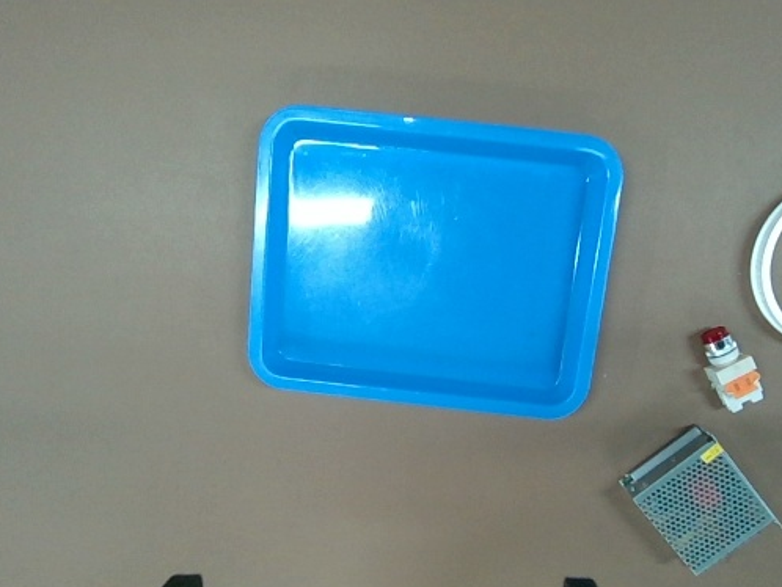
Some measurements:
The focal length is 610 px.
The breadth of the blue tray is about 0.329 meters.
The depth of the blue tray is 0.594 meters.
